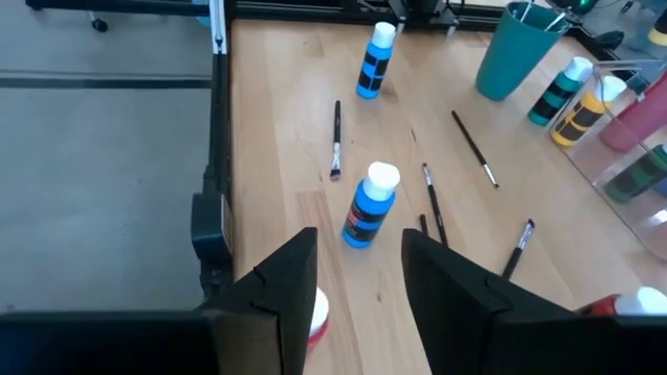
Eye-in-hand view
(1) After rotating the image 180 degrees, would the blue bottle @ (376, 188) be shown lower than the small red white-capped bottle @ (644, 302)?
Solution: Yes.
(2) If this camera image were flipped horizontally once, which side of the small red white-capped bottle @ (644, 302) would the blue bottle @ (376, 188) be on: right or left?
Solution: Right.
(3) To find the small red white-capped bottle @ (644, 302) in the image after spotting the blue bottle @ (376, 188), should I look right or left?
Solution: Right.
